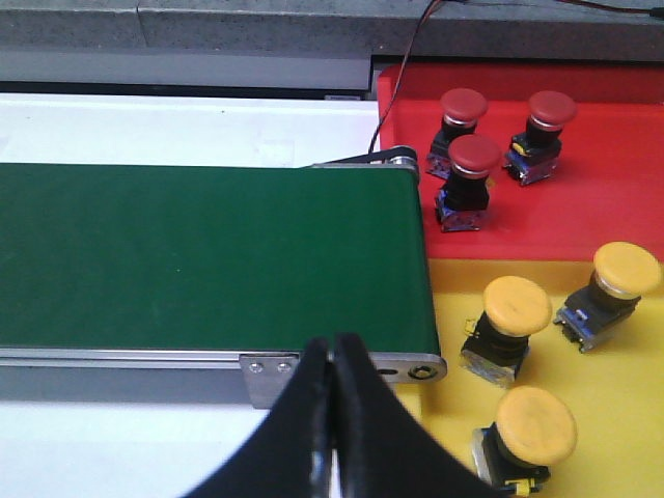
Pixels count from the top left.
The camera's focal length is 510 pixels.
### Stretching a string straight from the camera to each, which of the red button at (464, 104) or the yellow button at (535, 424) needs more string?
the red button

### Which way should the camera pan to push the red tray at (603, 196) further from the centre of the view, left or right?
left

### In a depth map from this camera where larger values mean farther, would the yellow button at (535, 424) have a smaller value than the red button at (464, 104)?
yes

### Scanning upward from the bottom edge of the image, which of the yellow button at (535, 424) or the red button at (464, 104) do you hit first?
the yellow button

